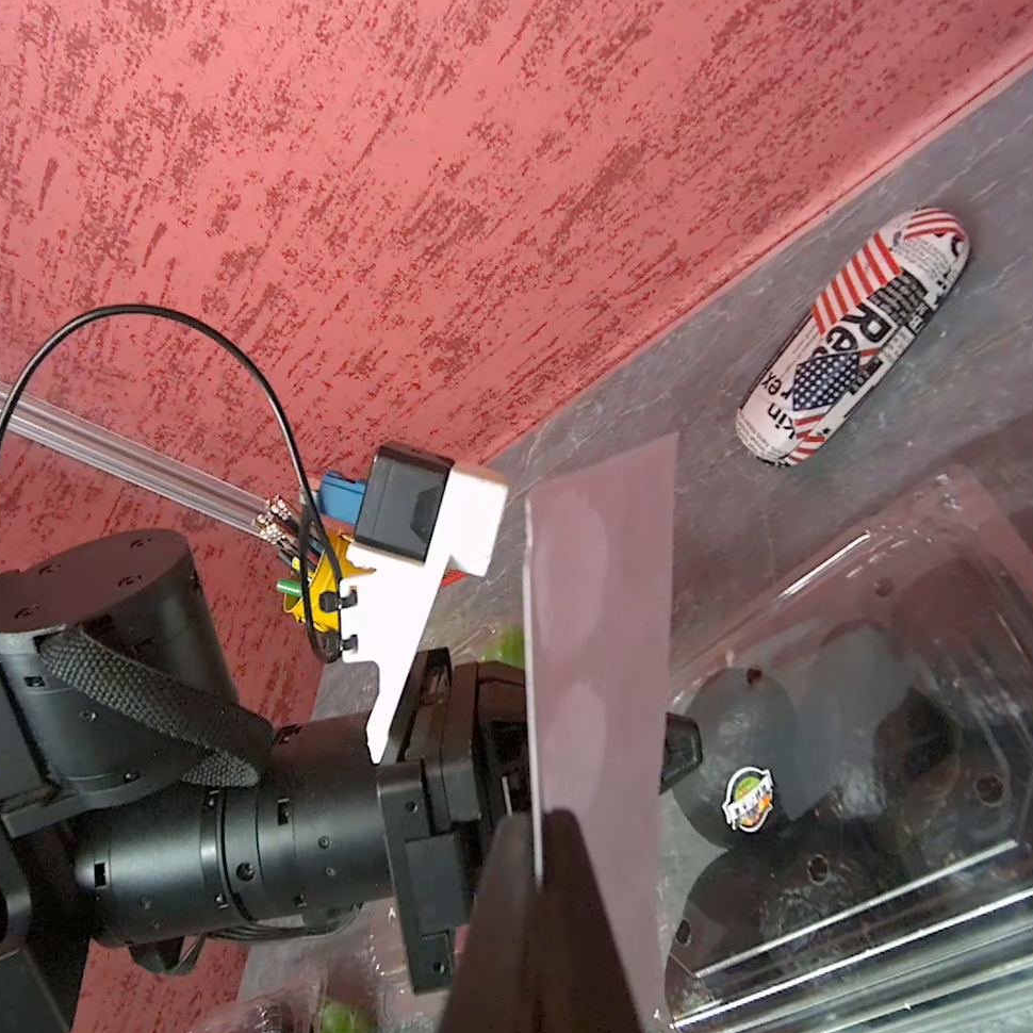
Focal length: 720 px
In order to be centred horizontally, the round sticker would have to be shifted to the left.
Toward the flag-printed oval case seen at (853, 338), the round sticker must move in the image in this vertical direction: up.
